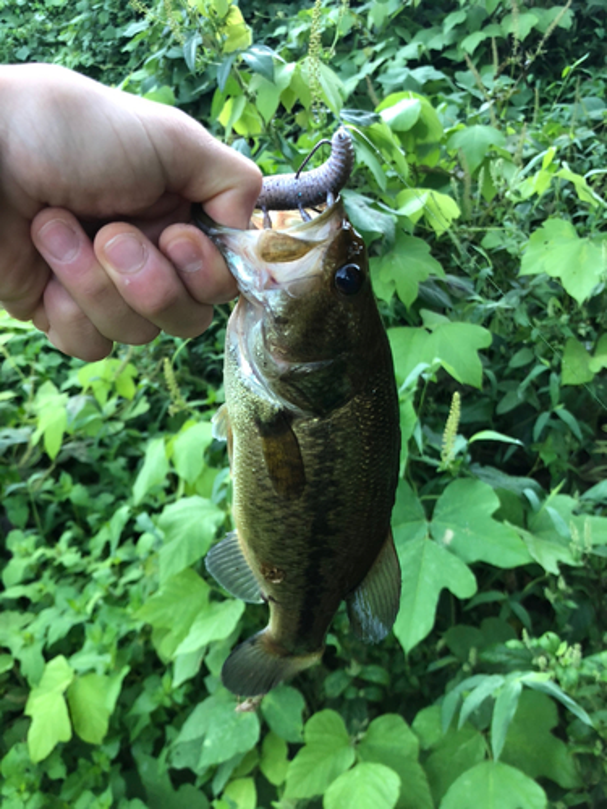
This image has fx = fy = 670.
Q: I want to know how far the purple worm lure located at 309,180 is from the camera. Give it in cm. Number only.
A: 26.9
